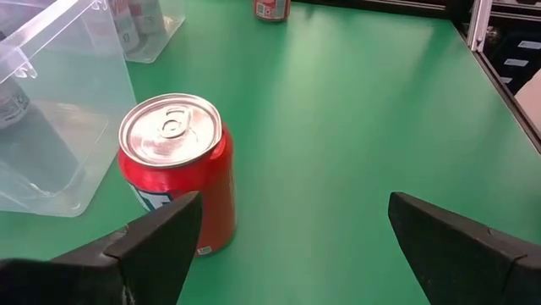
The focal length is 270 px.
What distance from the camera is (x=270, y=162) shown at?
286mm

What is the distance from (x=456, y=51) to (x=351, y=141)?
1.030 feet

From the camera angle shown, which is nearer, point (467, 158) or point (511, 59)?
point (467, 158)

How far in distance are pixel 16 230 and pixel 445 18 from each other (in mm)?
719

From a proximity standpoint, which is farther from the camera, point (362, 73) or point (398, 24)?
point (398, 24)

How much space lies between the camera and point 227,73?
0.38 meters

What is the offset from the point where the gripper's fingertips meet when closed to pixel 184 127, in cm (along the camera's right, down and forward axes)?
(-5.6, -3.4, 3.4)

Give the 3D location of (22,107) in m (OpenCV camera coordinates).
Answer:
(-0.157, -0.030, 0.169)

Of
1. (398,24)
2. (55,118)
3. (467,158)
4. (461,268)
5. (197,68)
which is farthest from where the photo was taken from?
(398,24)

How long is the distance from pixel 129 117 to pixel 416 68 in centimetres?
42.2

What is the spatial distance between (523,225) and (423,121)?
0.15 meters

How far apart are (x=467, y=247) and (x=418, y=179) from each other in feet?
0.79

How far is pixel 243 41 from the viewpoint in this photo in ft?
1.41

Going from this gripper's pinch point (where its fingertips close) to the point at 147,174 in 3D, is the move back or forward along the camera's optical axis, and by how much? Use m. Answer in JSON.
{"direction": "forward", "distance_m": 0.026}

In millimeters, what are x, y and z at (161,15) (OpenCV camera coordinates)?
(-154, -193, 377)

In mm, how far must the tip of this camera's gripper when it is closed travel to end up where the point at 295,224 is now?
142

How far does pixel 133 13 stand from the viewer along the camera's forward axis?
1.119ft

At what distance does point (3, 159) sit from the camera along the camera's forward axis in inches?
6.92

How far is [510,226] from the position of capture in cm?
25.9

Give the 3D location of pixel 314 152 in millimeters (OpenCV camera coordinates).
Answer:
(46, -3, 299)

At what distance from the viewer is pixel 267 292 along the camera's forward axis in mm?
208

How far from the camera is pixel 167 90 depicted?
0.35 meters

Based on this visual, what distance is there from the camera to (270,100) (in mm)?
347

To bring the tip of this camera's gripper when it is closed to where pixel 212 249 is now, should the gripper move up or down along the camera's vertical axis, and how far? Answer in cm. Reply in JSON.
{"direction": "down", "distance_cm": 5.4}

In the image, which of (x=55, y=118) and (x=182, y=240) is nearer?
(x=182, y=240)

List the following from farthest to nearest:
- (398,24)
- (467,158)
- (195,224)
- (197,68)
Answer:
(398,24) → (197,68) → (467,158) → (195,224)

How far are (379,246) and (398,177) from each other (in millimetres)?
83
